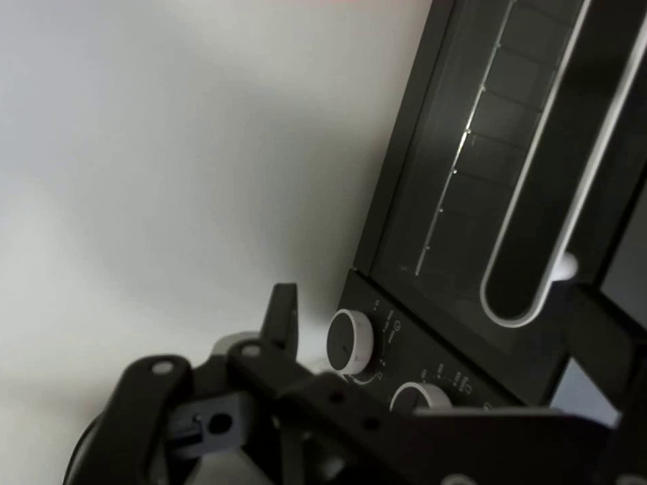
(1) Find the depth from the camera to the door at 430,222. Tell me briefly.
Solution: It's 30.4 cm away.
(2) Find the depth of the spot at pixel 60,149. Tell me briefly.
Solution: It's 31.3 cm away.
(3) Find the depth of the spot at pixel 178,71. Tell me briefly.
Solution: It's 31.6 cm away.
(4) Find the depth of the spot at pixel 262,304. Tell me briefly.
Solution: It's 38.1 cm away.
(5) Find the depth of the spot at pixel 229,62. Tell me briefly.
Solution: It's 32.1 cm away.
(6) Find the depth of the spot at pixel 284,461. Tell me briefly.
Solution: It's 9.9 cm away.
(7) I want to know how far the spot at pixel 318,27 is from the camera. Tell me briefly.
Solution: 32.8 cm.
